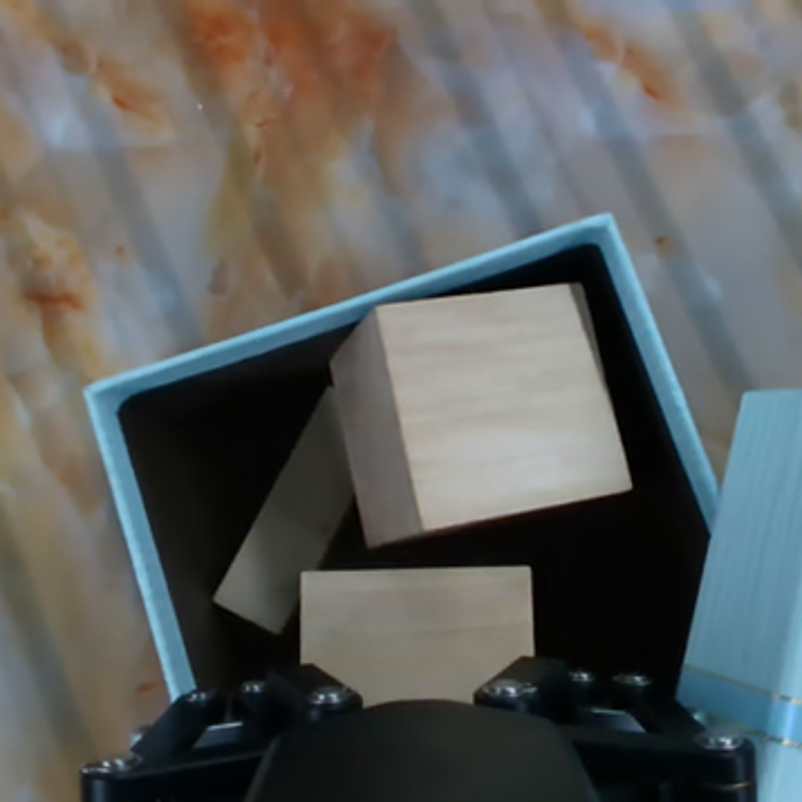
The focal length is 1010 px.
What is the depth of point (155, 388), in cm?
27.4
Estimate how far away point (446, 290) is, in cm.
27.5
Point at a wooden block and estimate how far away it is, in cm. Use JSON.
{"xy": [473, 402], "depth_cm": 26.1}
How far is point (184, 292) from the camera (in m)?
0.34
